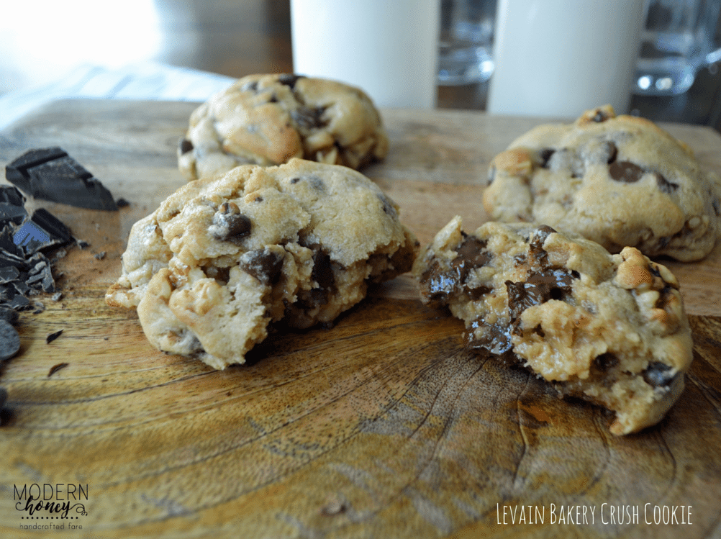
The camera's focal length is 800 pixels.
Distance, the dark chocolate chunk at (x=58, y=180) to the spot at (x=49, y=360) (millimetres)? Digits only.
83
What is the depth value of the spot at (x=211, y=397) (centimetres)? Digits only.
20
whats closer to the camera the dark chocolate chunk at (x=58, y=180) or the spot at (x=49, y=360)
spot at (x=49, y=360)
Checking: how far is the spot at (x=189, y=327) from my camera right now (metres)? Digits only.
0.20
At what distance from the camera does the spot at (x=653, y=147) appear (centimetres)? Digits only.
26
